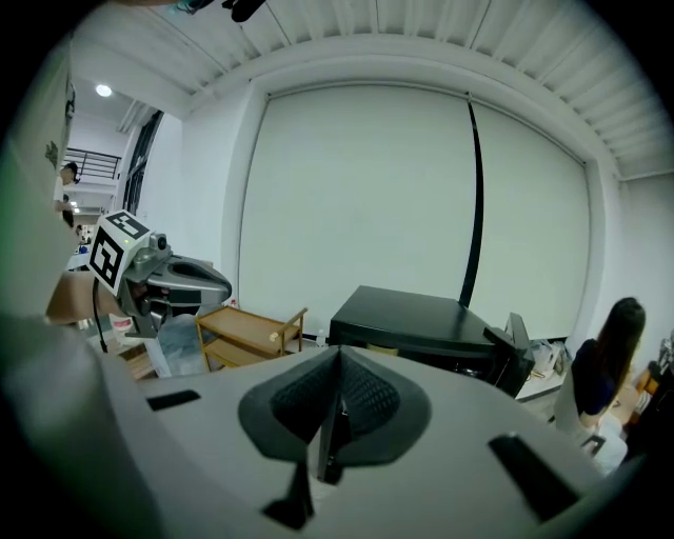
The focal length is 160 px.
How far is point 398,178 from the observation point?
0.960 metres

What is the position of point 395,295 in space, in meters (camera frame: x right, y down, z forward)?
(0.197, 0.080, 0.543)

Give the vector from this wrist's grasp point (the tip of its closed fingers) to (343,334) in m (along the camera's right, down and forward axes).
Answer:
(0.015, 0.069, 0.196)

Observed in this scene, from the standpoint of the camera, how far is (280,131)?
104.8 cm

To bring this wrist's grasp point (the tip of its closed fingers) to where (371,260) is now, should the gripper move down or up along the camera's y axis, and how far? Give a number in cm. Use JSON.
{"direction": "up", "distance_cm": 13.7}

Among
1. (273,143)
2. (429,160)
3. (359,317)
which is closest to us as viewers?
(359,317)

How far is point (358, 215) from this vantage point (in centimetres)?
104.4

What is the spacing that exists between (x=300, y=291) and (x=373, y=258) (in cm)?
59.4

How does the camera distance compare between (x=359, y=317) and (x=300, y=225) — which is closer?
(x=359, y=317)

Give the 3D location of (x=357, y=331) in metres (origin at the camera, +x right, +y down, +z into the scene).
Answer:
(0.034, 0.112, 0.294)

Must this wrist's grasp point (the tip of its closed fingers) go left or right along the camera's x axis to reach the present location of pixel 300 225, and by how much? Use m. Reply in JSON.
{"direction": "left", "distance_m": 0.281}

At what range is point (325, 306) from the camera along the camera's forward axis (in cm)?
117.5

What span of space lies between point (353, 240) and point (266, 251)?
0.688 meters

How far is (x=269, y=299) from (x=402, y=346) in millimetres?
1215

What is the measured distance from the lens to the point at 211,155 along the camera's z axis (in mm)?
990

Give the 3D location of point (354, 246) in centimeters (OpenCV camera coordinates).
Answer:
(10.0, -17.8, 107.9)

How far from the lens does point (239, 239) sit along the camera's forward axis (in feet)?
3.985

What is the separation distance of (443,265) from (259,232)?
1.417 metres

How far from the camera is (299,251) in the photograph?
3.773 feet

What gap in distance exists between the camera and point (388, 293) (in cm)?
55.9

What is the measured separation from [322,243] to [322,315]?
1.767 ft

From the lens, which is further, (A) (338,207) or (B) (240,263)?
(B) (240,263)

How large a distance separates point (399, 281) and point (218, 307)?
137.1 centimetres

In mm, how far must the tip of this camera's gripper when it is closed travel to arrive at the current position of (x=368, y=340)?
208

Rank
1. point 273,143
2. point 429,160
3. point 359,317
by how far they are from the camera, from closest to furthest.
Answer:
point 359,317 < point 429,160 < point 273,143

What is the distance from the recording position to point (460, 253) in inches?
37.68

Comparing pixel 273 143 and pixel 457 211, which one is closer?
pixel 457 211
